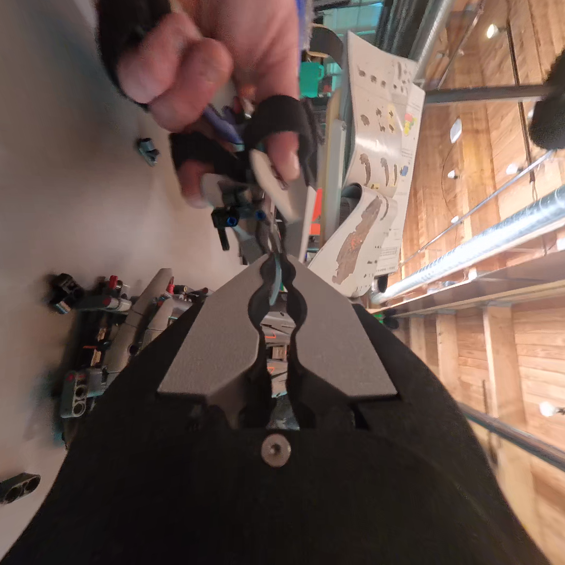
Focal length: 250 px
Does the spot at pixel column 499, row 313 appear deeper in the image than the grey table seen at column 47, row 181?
Yes
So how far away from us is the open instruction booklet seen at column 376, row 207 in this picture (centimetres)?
49 centimetres
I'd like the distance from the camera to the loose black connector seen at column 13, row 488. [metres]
0.11 metres
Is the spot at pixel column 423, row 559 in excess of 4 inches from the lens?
No
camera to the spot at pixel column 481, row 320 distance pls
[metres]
3.76 metres
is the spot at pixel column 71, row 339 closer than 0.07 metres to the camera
No
